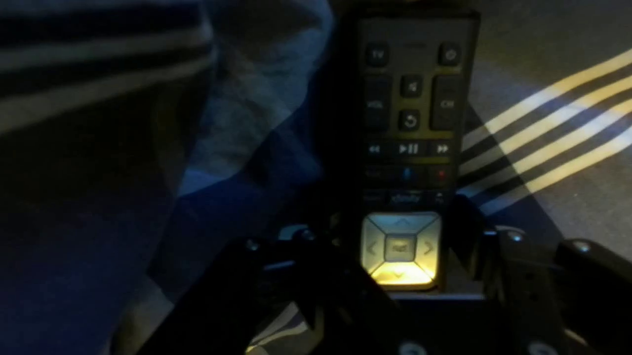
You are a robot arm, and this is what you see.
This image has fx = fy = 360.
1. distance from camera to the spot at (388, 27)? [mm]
128 mm
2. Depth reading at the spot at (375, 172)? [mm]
142 mm
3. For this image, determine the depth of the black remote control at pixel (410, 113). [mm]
136 mm
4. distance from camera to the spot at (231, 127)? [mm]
150 mm
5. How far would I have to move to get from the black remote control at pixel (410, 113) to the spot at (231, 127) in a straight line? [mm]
72 mm
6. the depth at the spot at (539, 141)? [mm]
151 mm
